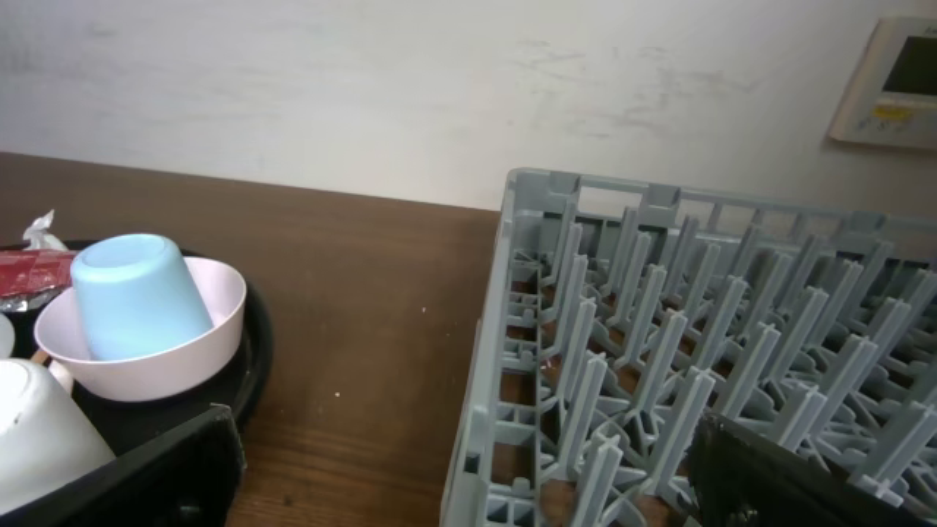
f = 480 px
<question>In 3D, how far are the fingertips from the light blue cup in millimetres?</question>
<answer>Approximately 273 mm.</answer>
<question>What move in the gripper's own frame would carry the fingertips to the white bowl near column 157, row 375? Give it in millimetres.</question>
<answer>186 mm left, 109 mm down and 157 mm forward.</answer>
